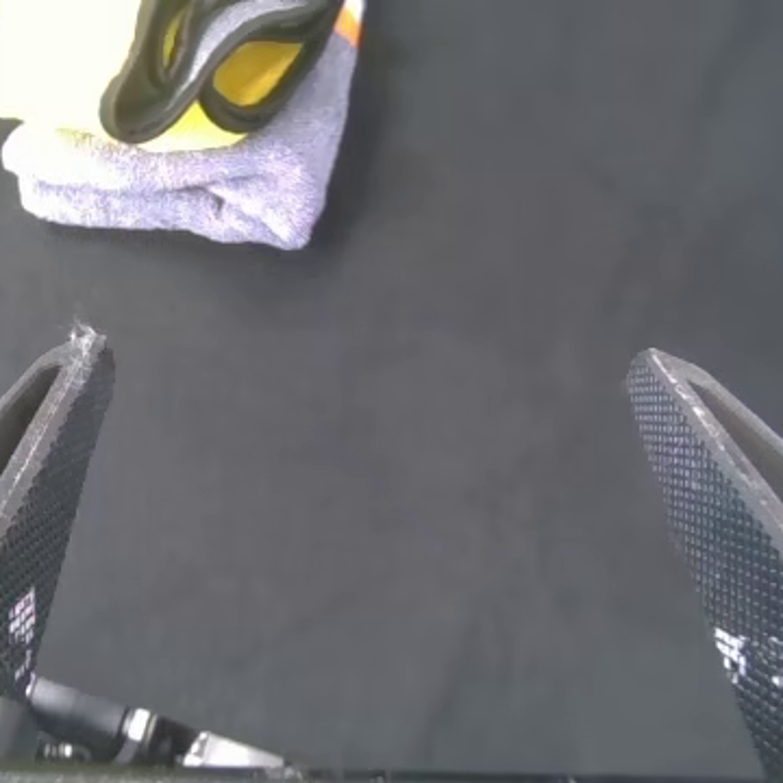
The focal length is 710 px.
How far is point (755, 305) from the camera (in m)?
0.356
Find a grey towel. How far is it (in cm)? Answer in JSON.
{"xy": [240, 194], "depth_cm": 33.7}
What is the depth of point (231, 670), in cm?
34.3
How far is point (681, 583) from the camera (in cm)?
33.6
